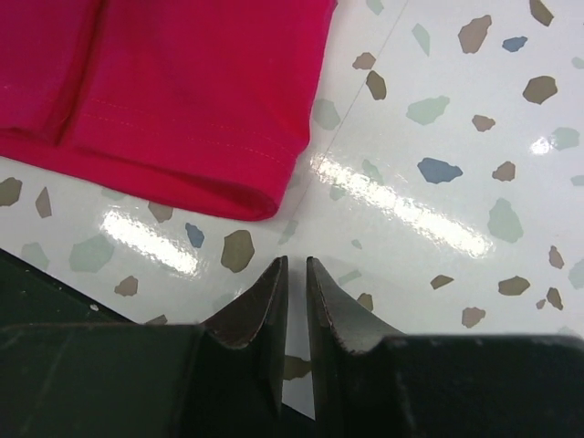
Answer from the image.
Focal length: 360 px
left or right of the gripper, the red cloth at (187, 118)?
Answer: left
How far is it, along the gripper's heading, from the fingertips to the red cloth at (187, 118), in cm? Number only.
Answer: 5.3
